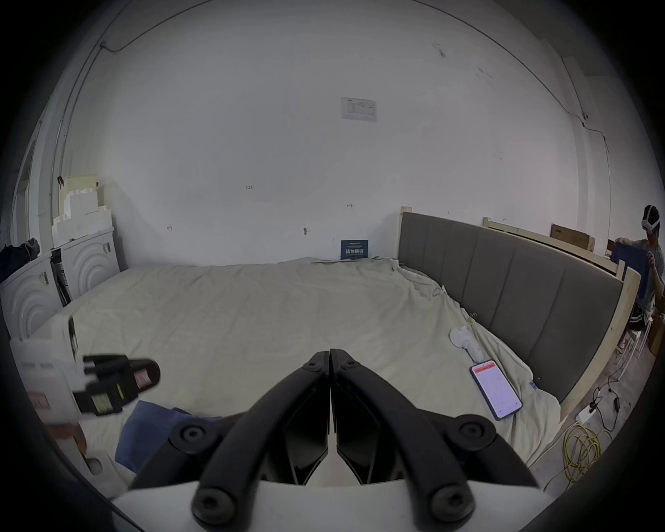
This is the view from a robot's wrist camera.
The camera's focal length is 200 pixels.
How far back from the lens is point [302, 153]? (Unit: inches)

I'd say 40.9 in.

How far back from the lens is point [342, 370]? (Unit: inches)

I'd say 3.2 in.

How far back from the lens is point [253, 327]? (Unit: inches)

I'd say 21.4 in.

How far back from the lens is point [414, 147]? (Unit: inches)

I'd say 42.3 in.

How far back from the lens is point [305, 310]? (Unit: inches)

I'd say 25.1 in.

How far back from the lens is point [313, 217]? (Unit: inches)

I'd say 46.1 in.

